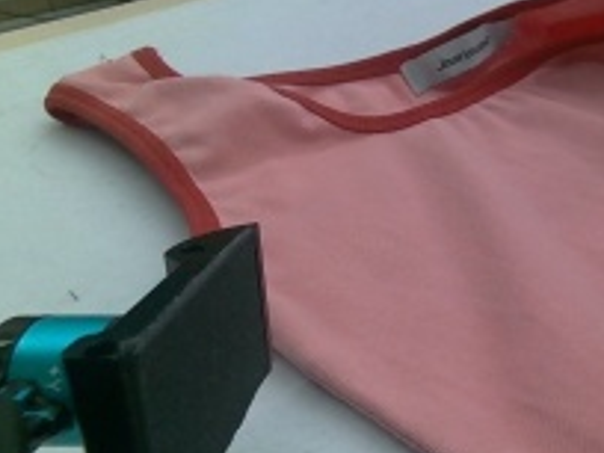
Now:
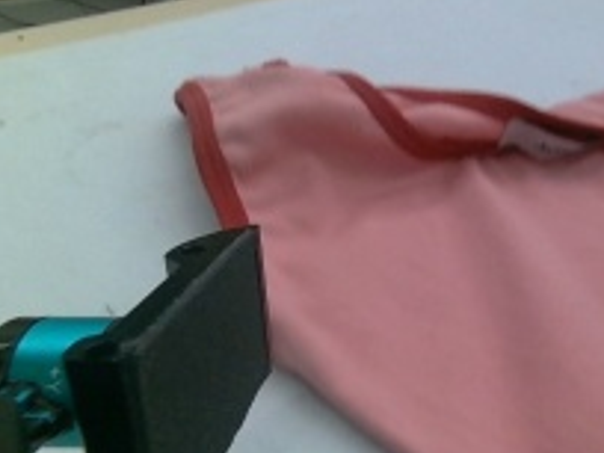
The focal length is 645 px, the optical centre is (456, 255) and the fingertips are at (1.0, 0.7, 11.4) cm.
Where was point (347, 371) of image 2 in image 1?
[314, 336]
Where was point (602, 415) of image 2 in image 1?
[580, 365]
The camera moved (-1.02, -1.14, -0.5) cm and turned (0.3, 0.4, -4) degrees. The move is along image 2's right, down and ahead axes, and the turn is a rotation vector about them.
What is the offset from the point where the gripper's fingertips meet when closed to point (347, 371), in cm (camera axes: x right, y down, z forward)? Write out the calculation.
Same point in image 1: (314, 336)
Lens distortion: small
Without the rotation = (314, 336) rotated by (-0.3, -0.4, 4) degrees = (304, 329)
Parallax in x = 304 - 347 = -43 px
Pixels from centre = 304 - 456 = -152 px
Depth = (focal length × move right - pixels from centre × move ahead) / parallax = (645 × (-1.02) - (-152) × (-0.5)) / (-43) = (-657.9 - 76) / (-43) = -733.9 / (-43) = 17.1 cm
Right of the camera = (x - centre x) × depth / focal length = (347 - 456) × 17.1 / 645 = -2.9 cm
Down from the camera = (y - centre y) × depth / focal length = (371 - 255) × 17.1 / 645 = 3.1 cm
Offset = (right, down, depth) - fingertips = (-2.9, 3.1, 17.1) - (1.0, 0.7, 11.4) = (-3.9, 2.4, 5.7) cm
Between the fingers? no
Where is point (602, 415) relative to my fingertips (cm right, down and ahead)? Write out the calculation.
Same point in image 1: (580, 365)
Lens distortion: small
Without the rotation = (580, 365) rotated by (-0.3, -0.4, 4) degrees = (567, 377)
Parallax in y = 377 - 415 = -38 px
Pixels from centre = 377 - 255 = 122 px
Depth = (focal length × move down - pixels from centre × move ahead) / parallax = (645 × (-1.14) - 122 × (-0.5)) / (-38) = (-735.3 - (-61)) / (-38) = -674.3 / (-38) = 17.7 cm
Right of the camera = (x - centre x) × depth / focal length = (602 - 456) × 17.7 / 645 = 4.0 cm
Down from the camera = (y - centre y) × depth / focal length = (415 - 255) × 17.7 / 645 = 4.4 cm
Offset = (right, down, depth) - fingertips = (4.0, 4.4, 17.7) - (1.0, 0.7, 11.4) = (3.0, 3.7, 6.3) cm
Between the fingers? no
